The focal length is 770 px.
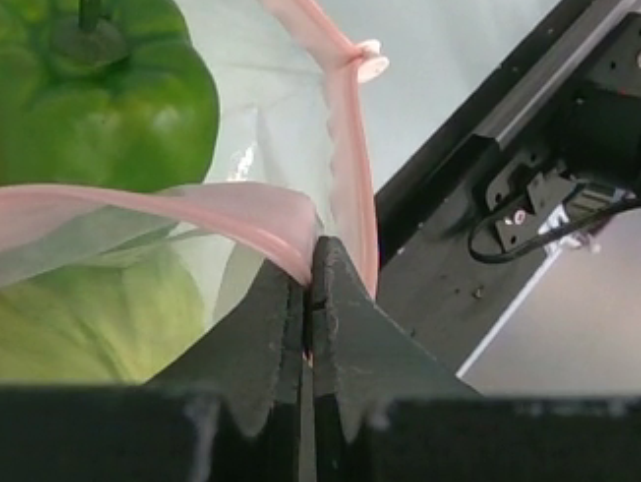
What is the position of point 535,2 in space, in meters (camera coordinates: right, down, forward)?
(0.136, -0.150, 0.472)

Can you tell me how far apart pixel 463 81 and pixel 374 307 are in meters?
0.363

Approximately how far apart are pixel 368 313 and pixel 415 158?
0.348 metres

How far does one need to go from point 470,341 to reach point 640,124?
178 mm

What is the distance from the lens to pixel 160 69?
20.3 centimetres

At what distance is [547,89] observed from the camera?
1.634ft

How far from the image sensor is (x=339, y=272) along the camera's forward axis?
0.124 m

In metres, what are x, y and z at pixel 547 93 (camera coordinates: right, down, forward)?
(0.149, -0.097, 0.499)

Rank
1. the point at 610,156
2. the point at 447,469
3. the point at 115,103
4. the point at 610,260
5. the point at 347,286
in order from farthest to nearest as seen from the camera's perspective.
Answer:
the point at 610,260 → the point at 610,156 → the point at 115,103 → the point at 347,286 → the point at 447,469

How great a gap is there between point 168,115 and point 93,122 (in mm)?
19

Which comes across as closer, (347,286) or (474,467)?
(474,467)

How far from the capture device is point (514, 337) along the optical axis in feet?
1.839

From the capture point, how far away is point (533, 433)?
0.112 feet

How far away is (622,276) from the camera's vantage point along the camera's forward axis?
0.645m

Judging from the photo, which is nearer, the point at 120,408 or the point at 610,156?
the point at 120,408

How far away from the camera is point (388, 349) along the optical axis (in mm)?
94

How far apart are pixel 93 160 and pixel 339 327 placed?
0.114m

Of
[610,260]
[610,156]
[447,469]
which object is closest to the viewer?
[447,469]

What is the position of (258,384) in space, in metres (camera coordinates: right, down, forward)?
(-0.006, 0.015, 0.082)

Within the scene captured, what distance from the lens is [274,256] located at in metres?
0.126

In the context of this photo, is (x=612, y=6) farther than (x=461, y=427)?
Yes

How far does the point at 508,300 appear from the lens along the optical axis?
53.9cm

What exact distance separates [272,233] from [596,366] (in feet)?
1.964
